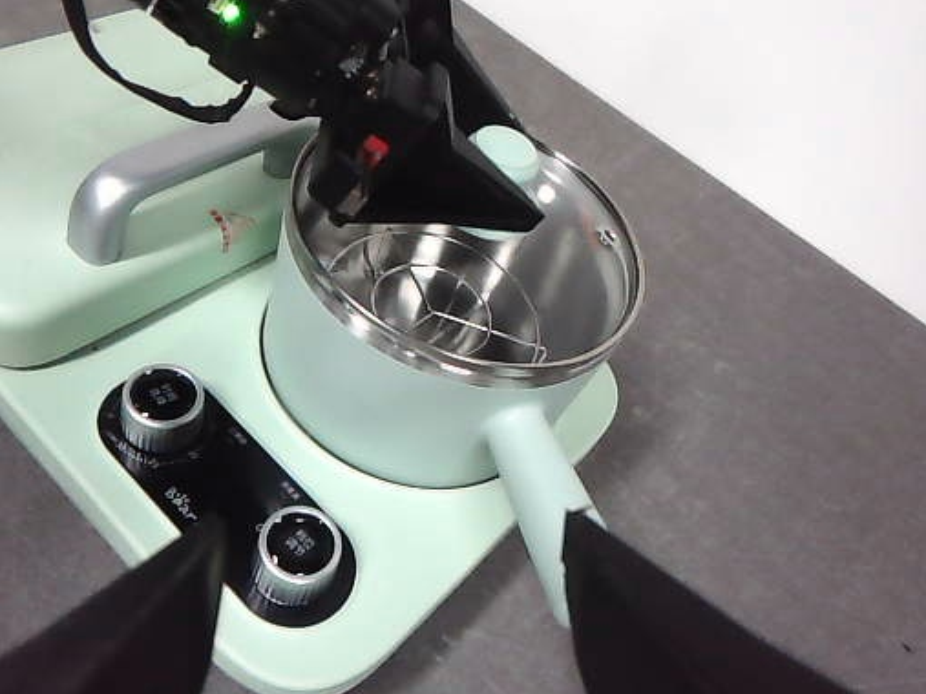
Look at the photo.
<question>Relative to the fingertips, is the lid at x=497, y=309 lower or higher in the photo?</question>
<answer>higher</answer>
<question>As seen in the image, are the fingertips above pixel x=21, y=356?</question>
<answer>no</answer>
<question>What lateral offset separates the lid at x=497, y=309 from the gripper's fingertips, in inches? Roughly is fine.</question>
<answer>2 in to the right</answer>
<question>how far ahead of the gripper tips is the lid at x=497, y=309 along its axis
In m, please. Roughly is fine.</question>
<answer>about 0.28 m</answer>
